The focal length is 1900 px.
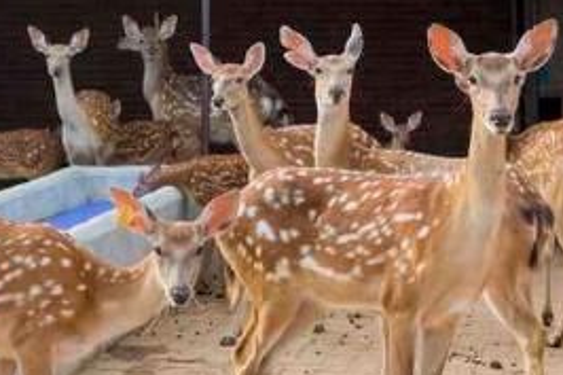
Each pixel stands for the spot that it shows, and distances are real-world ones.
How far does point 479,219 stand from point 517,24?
441 inches

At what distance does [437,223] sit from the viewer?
22.8 feet

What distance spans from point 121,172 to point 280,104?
140 inches

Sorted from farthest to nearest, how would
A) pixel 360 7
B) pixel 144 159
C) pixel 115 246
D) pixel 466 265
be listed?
pixel 360 7
pixel 144 159
pixel 115 246
pixel 466 265

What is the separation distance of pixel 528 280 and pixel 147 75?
8172 mm

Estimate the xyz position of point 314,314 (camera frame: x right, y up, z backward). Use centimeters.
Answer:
(13, -51, -763)

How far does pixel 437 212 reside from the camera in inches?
276

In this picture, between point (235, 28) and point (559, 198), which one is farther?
point (235, 28)

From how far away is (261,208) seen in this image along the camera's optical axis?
24.6 feet

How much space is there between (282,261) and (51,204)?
440 centimetres

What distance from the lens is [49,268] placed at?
683 cm

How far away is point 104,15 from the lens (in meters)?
19.1

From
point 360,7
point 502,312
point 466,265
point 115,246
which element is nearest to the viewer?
point 466,265

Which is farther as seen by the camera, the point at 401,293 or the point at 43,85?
the point at 43,85

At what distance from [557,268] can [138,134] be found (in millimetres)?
3430

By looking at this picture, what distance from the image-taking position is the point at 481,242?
22.3 feet

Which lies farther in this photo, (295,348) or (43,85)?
(43,85)

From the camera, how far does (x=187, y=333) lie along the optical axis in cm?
1048

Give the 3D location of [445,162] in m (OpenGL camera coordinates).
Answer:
(0.92, 0.14, -10.71)

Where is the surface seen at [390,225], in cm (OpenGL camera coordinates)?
(41, -14, -715)

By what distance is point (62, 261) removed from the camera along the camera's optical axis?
6.89m

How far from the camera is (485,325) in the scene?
10.8 metres

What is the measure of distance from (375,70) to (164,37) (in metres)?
3.44
